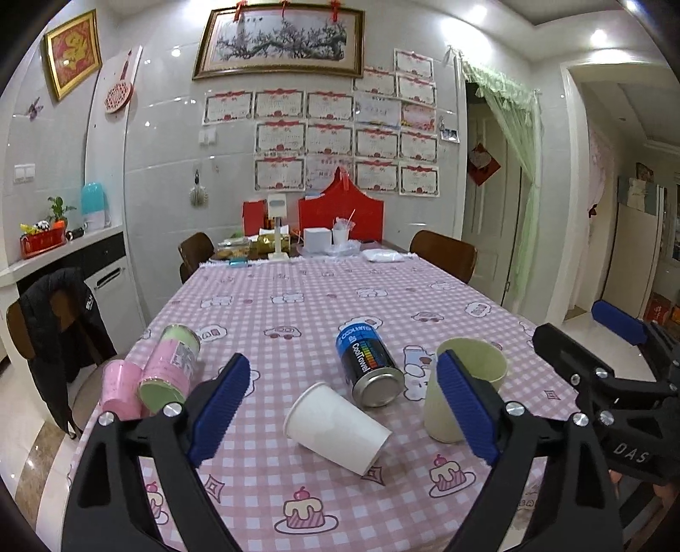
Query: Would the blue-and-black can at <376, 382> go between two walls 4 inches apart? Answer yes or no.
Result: yes
